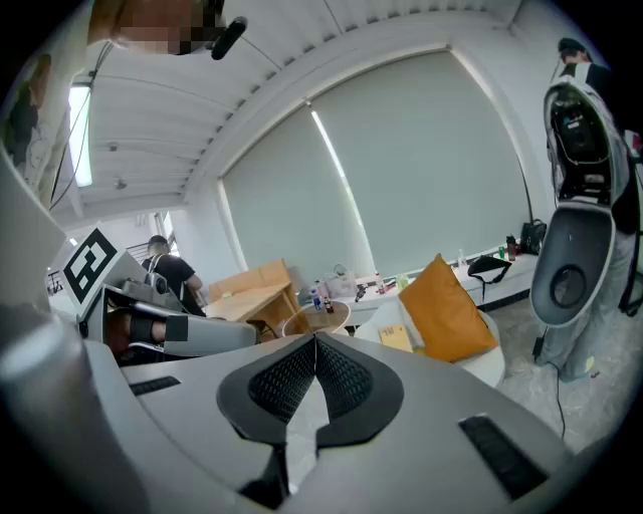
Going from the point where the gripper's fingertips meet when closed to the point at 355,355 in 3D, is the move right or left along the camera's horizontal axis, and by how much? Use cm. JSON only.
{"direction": "right", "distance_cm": 2.5}

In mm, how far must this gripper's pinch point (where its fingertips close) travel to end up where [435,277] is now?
870

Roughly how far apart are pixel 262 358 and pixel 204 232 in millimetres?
2912

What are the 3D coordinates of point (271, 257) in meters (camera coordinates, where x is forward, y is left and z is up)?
(1.958, 0.650, 0.023)

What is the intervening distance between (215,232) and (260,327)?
1606 millimetres

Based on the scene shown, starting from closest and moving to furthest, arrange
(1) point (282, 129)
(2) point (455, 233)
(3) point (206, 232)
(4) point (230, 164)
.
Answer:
(2) point (455, 233) → (1) point (282, 129) → (4) point (230, 164) → (3) point (206, 232)

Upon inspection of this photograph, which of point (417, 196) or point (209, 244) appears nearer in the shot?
point (417, 196)

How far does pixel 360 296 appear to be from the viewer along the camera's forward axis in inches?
57.10

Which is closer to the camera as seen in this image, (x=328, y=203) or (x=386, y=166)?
(x=386, y=166)

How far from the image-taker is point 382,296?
1331mm

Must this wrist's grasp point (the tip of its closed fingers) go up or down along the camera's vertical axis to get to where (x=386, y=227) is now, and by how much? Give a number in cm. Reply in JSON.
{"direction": "up", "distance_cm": 35.0}

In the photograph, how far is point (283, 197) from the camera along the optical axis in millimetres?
1681

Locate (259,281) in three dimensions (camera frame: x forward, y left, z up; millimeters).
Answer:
(1856, 780, -285)

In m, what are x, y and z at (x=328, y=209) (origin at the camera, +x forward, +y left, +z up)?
(1.544, -0.072, 0.521)

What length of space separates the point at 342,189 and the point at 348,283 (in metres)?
0.957

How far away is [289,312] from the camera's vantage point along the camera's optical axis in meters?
1.688

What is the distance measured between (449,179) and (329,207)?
1.172 meters

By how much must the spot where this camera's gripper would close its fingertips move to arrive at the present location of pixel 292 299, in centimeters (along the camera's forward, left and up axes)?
(158.3, 31.4, -40.7)

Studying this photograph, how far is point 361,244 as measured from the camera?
1528 mm

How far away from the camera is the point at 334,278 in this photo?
1554 mm

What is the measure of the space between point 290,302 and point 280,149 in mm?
1800

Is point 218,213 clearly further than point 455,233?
Yes

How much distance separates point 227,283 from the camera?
2133 mm

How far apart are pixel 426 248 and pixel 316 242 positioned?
1111mm

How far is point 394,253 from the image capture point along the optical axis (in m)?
1.370

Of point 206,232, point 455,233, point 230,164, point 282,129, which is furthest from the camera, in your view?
point 206,232

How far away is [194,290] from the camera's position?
1084 millimetres
